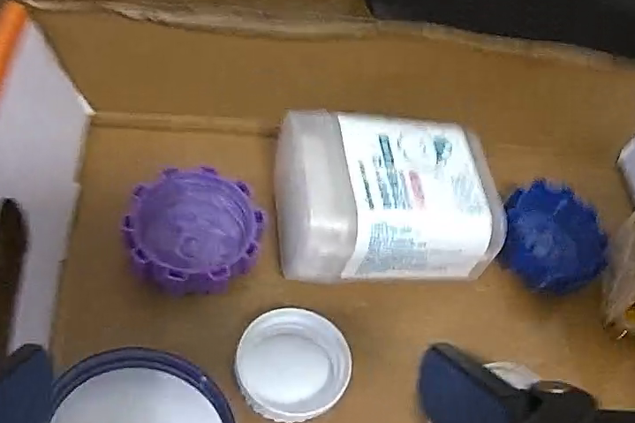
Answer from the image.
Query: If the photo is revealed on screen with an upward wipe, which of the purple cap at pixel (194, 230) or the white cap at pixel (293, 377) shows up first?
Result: the white cap
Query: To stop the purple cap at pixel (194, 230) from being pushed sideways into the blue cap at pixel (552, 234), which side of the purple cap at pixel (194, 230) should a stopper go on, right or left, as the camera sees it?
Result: right
